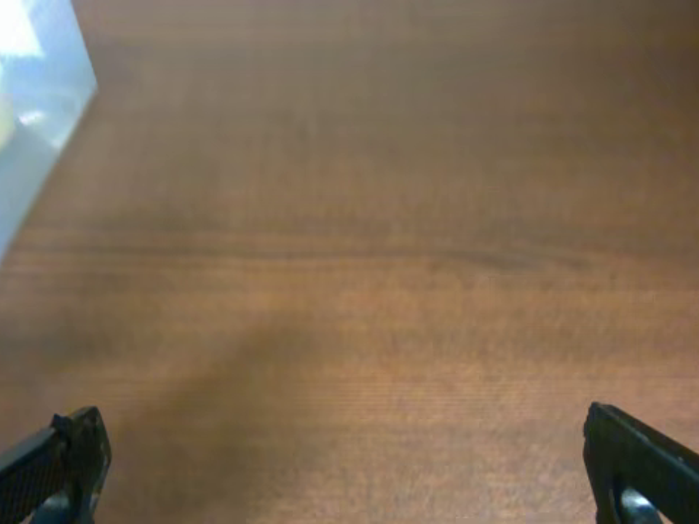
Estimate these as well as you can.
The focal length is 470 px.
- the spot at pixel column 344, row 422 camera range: 24 cm
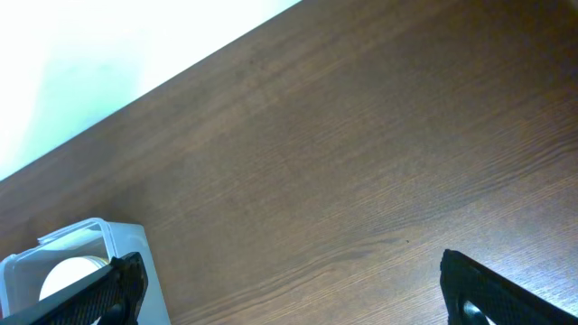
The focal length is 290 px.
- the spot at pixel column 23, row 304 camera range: 43 cm
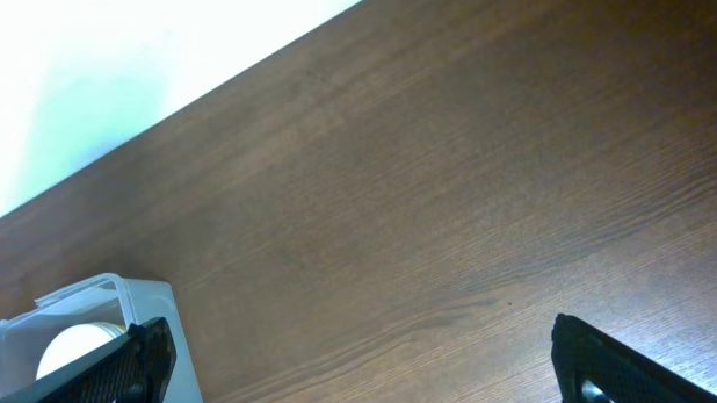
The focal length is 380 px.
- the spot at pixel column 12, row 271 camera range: 55 cm
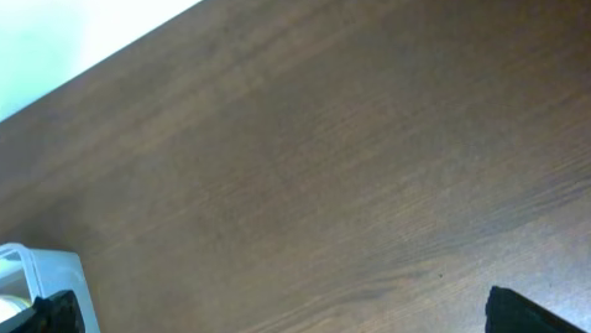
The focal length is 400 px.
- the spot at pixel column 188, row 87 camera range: 50 cm
